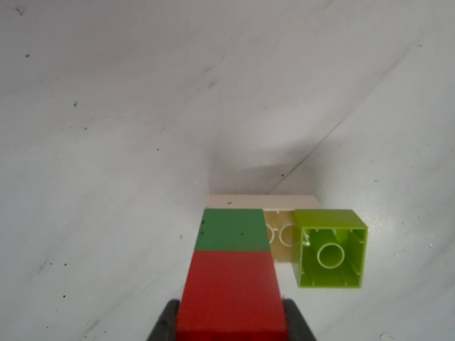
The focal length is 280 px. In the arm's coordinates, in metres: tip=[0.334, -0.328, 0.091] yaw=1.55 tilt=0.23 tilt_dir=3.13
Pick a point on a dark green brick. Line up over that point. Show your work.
Dark green brick: at (232, 229)
Where the gripper would land: (233, 317)
Gap right in the picture ≈ 0.000 m
Gap up in the picture ≈ 0.014 m
Picture right, in the arm's axes = (cos(yaw), sin(yaw)) = (cos(1.55), sin(1.55)) = (0.021, 1.000)
Picture up, in the arm's axes = (-sin(yaw), cos(yaw)) = (-1.000, 0.021)
Move = gap right × picture right + gap up × picture up = 0.000 × (0.021, 1.000) + 0.014 × (-1.000, 0.021) = (-0.014, 0.000) m
Goal = tip + move = (0.334, -0.328) + (-0.014, 0.000) = (0.320, -0.328) m
Distance to move = √((-0.014)² + 0.000²) = 0.014 m
Lined up before the move (within 0.02 m)? 0.014 < 0.02, so yes
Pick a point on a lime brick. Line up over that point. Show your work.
Lime brick: at (330, 247)
Where the gripper would land: (233, 317)
Gap right in the picture ≈ 0.046 m
Gap up in the picture ≈ -0.001 m
Picture right, in the arm's axes = (cos(yaw), sin(yaw)) = (cos(1.55), sin(1.55)) = (0.021, 1.000)
Picture up, in the arm's axes = (-sin(yaw), cos(yaw)) = (-1.000, 0.021)
Move = gap right × picture right + gap up × picture up = 0.046 × (0.021, 1.000) + (-0.001) × (-1.000, 0.021) = (0.002, 0.046) m
Goal = tip + move = (0.334, -0.328) + (0.002, 0.046) = (0.336, -0.282) m
Distance to move = √(0.002² + 0.046²) = 0.046 m
Lined up before the move (within 0.02 m)? 0.046 ≥ 0.02, so no
